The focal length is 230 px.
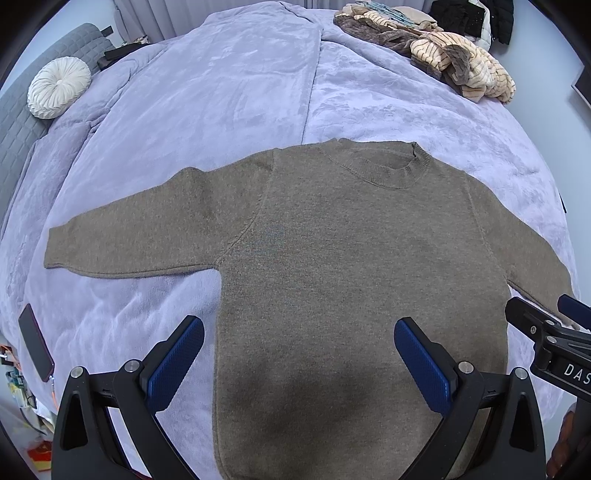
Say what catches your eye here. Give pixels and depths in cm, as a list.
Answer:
- brown sweater (332, 259): 26.7 cm
- lilac blanket (222, 92): 36.6 cm

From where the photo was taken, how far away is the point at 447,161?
12.39 inches

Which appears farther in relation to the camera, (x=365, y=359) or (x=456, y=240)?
(x=456, y=240)

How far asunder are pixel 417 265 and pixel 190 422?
0.35 meters

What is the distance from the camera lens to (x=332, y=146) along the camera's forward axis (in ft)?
1.06

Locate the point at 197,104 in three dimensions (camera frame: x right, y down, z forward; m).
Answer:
(-0.200, -0.295, 0.354)

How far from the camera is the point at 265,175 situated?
1.012 feet

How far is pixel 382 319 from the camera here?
0.24 metres

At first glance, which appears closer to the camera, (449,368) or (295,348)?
(449,368)

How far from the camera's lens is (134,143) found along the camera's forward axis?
32.8 cm

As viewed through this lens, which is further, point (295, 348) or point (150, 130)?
point (150, 130)

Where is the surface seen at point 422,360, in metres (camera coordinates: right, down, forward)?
(0.052, 0.045, 0.076)

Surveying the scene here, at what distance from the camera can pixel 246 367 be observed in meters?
0.22

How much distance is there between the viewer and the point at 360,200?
0.29 metres

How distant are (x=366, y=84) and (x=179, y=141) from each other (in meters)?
0.41

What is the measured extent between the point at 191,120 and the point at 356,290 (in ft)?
1.33

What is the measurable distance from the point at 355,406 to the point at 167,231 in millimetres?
323

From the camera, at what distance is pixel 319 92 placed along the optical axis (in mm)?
376
